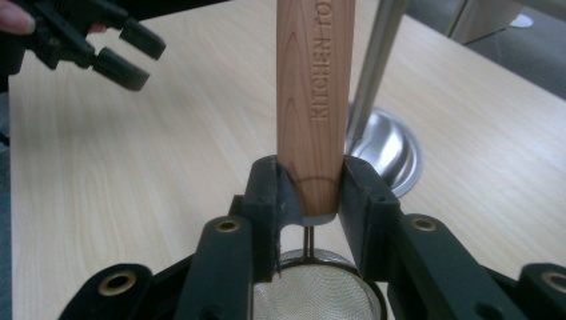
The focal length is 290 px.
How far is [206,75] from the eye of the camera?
1.282 feet

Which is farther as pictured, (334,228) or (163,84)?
(163,84)

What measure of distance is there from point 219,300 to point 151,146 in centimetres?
29.6

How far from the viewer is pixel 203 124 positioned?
13.09 inches

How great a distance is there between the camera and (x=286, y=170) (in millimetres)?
98

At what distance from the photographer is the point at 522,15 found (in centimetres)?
194.5

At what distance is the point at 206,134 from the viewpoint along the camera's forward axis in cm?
32.4

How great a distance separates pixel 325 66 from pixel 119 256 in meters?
0.236

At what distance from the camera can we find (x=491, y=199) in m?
0.275

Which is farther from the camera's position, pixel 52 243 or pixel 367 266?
pixel 52 243

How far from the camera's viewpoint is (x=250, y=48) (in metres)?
0.432

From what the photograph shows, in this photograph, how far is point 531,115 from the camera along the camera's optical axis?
1.146 ft

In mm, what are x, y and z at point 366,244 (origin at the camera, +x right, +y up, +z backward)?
(22, -23, -77)

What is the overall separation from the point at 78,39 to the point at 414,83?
373 millimetres

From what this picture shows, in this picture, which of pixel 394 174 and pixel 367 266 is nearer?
pixel 367 266

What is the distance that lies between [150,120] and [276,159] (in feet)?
0.914

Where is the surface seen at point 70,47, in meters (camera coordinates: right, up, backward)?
(-0.170, 0.090, -0.230)

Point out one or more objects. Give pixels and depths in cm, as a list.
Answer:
- wooden handle [315, 86]: 8.8 cm
